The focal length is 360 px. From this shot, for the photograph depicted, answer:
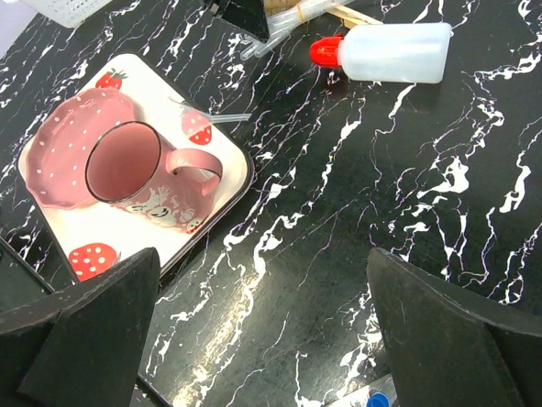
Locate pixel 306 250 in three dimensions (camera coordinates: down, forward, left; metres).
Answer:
(0.050, 0.380, -0.038)

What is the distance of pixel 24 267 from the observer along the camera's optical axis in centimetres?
49.6

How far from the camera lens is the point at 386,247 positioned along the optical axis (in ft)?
1.168

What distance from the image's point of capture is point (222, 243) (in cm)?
41.4

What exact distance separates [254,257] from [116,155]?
18.1 centimetres

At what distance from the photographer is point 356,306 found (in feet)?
1.134

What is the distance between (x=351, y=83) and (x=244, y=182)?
17.7cm

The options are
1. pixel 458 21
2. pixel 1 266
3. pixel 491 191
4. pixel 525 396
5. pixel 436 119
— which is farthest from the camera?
pixel 1 266

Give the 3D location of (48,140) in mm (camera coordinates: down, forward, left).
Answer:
(-97, 549, 345)

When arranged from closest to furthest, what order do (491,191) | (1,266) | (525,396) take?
(525,396), (491,191), (1,266)

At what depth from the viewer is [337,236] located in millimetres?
375

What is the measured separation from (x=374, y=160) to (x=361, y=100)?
0.266ft

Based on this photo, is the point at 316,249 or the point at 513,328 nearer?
the point at 513,328

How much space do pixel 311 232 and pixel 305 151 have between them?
9.8 centimetres

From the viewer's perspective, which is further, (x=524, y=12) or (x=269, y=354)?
(x=524, y=12)

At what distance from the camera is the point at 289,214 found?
1.316 feet

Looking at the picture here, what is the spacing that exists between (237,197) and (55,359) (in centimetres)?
34.1

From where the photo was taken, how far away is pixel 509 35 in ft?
1.297

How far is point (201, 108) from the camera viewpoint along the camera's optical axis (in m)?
0.485

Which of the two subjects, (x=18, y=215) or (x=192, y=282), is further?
(x=18, y=215)

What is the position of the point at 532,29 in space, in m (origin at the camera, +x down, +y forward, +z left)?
(-0.187, 0.389, -0.281)

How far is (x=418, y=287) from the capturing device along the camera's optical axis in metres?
0.099

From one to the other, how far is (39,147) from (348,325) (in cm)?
51.5
